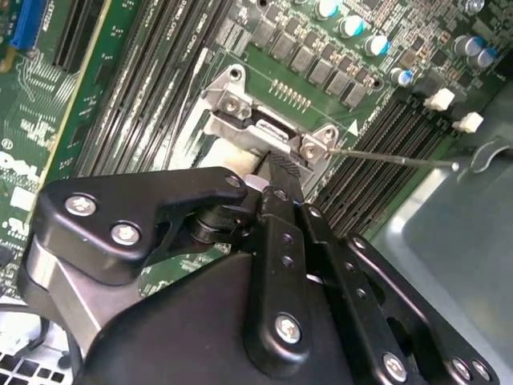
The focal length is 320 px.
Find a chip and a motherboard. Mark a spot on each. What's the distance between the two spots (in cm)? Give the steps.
Chip: at (300, 64), depth ≈ 14.6 cm
Motherboard: at (111, 83), depth ≈ 14.8 cm
Gap in the image plane ≈ 8.9 cm
Depth gap = 14.8 − 14.6 = 0.2 cm
Straight-line distance = √(gap in the image plane² + depth gap²) = √(8.9² + 0.2²) = 8.9 cm
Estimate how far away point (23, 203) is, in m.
0.175
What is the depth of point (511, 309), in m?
0.117
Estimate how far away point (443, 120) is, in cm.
15.3
